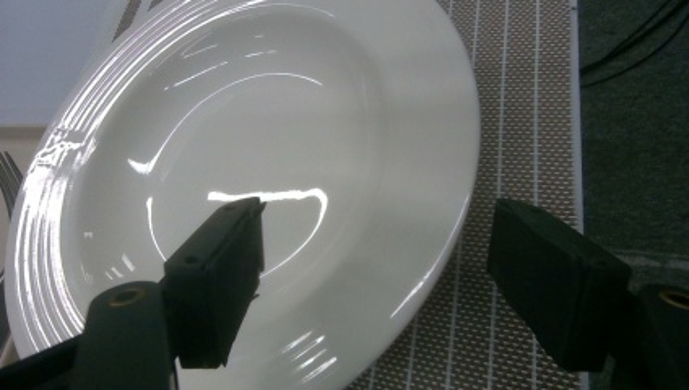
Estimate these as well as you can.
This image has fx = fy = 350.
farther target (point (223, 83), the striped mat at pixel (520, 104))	Point (223, 83)
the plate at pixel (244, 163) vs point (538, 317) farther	The plate at pixel (244, 163)
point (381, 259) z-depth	0.11 m
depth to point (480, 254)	0.14 m
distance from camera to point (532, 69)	0.15 m
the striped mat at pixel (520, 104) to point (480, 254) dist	0.07 m
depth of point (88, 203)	0.17 m
